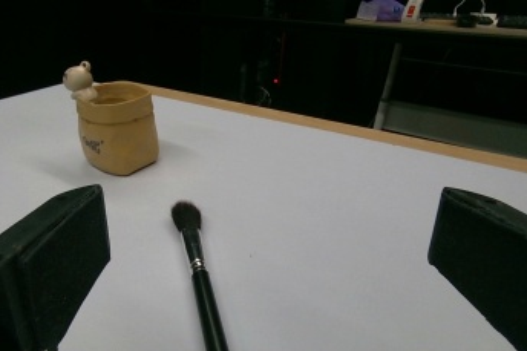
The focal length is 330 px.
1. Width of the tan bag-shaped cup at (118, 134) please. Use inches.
2.9 in.
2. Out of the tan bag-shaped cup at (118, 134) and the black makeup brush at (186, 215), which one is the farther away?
The tan bag-shaped cup.
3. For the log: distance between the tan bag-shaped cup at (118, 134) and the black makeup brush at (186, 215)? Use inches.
4.7 in.
